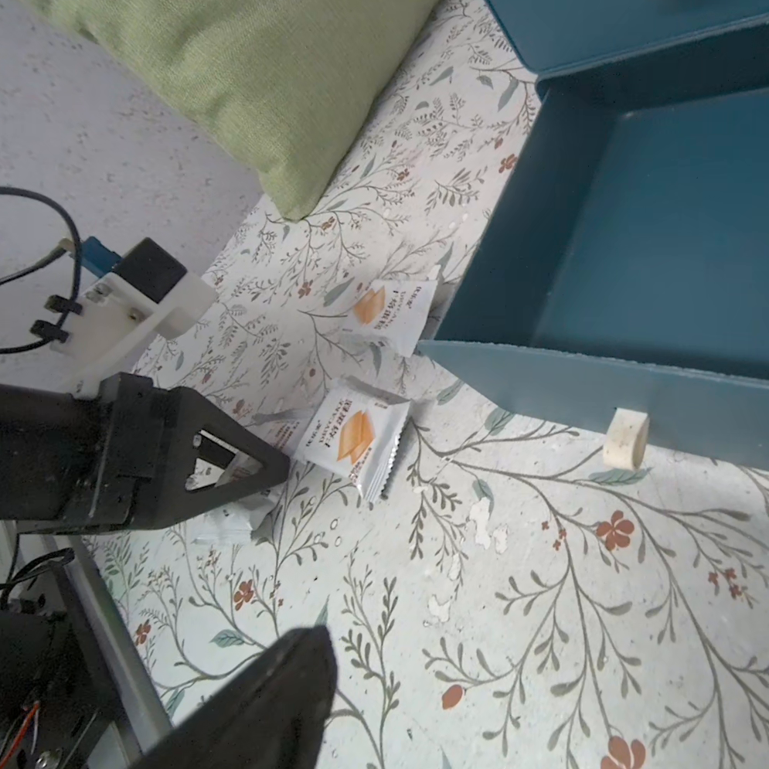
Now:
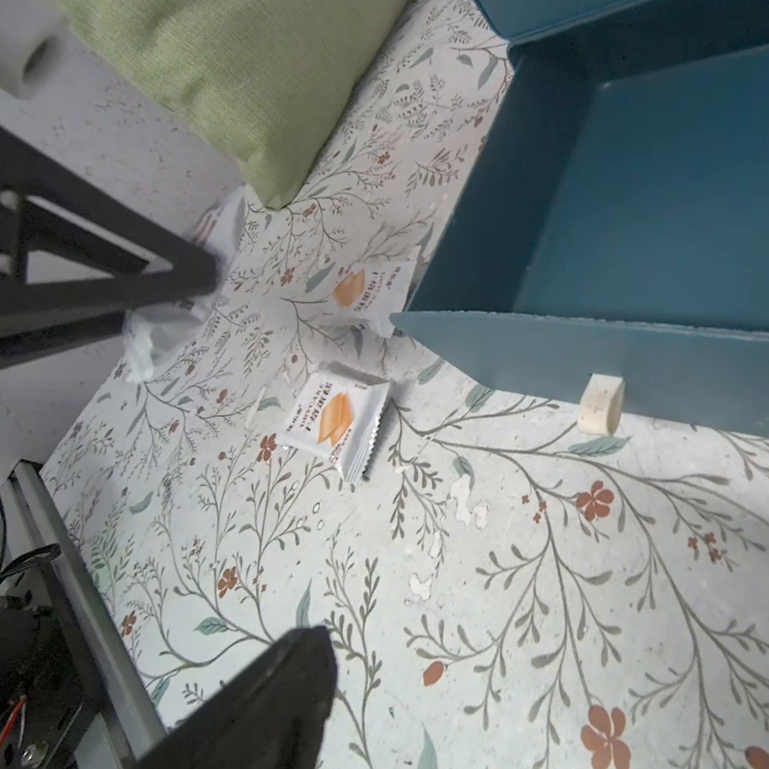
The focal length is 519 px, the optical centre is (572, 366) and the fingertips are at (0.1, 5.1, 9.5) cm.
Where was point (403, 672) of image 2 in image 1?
[421, 694]
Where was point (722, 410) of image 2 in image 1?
[744, 448]
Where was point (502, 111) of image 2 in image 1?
[529, 143]
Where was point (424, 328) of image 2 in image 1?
[450, 357]
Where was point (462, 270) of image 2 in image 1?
[487, 298]
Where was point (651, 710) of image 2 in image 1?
[671, 744]
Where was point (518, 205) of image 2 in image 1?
[541, 234]
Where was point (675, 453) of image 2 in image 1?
[695, 486]
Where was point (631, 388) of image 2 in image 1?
[655, 423]
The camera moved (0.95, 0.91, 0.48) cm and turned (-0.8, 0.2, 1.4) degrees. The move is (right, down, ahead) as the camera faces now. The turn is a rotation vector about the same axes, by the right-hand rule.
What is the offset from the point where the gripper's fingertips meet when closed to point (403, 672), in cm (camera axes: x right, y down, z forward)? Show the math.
Same point in image 1: (421, 694)
Lens distortion: small
Without the rotation = (421, 694) rotated by (0.8, -0.2, -1.4) degrees = (428, 688)
Disparity in x = 428 - 403 = 25 px
Pixels from centre = 428 - 572 = -144 px
Depth = (focal length · move right - pixels from centre · move ahead) / disparity = (519 · 0.95 - (-144) · 0.48) / 25 = (493.05 - (-69.12)) / 25 = 562.17 / 25 = 22.5 cm
Right of the camera ≈ -7.4 cm
Down from the camera ≈ 12.4 cm
From the fingertips = (right, down, depth) - fingertips = (-7.4, 12.4, 22.5) - (0.1, 5.1, 9.5) = (-7.5, 7.3, 13.0) cm
Would the fingertips close on that exact spot? no
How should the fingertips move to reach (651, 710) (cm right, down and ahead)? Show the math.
Same point in image 1: (671, 744)
Lens distortion: small
Without the rotation = (671, 744) rotated by (0.8, -0.2, -1.4) degrees = (677, 730)
Disparity in x = 677 - 651 = 26 px
Pixels from centre = 677 - 572 = 105 px
Depth = (focal length · move right - pixels from centre · move ahead) / disparity = (519 · 0.95 - 105 · 0.48) / 26 = (493.05 - 50.4) / 26 = 442.65 / 26 = 17.0 cm
Right of the camera ≈ 2.6 cm
Down from the camera ≈ 10.5 cm
From the fingertips = (right, down, depth) - fingertips = (2.6, 10.5, 17.0) - (0.1, 5.1, 9.5) = (2.5, 5.4, 7.5) cm
Would the fingertips close on that exact spot? no
